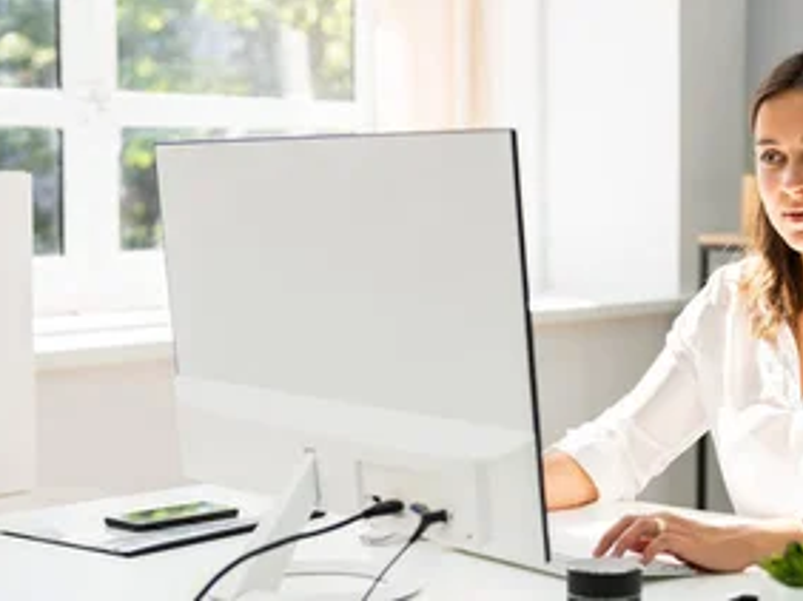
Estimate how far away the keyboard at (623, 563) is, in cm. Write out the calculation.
Edge pixels: (549, 564), (694, 569)
Physical span parallel to the image plane ≈ 14.5 cm
Span in the image = √((694 - 549)² + (569 - 564)²) = 145 px
Focal length ≈ 1950 px
Distance = focal length · physical span / span in the image = 1950 · 14.5 / 145 = 195.0 cm
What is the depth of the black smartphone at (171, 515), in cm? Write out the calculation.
Edge pixels: (106, 525), (236, 507)
Physical span parallel to the image plane ≈ 15.0 cm
Span in the image = √((236 - 106)² + (525 - 507)²) = 131 px
Distance = focal length · physical span / span in the image = 1950 · 15.0 / 131 = 223.3 cm
